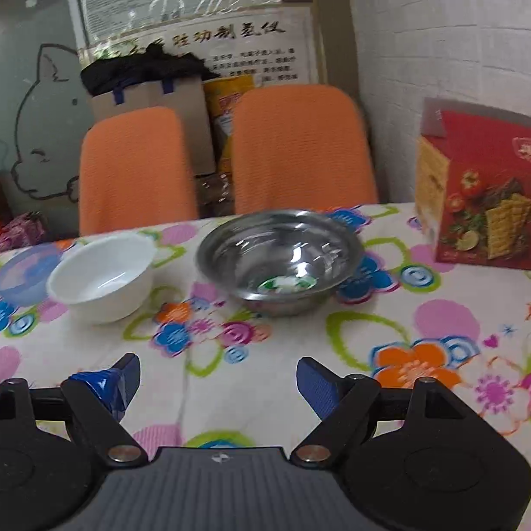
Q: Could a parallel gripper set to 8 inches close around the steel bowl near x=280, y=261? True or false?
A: true
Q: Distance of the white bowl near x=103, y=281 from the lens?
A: about 33.4 centimetres
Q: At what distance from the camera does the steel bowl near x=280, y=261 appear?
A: about 30.4 centimetres
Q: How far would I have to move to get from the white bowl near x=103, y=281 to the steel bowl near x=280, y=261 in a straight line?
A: about 18.9 centimetres
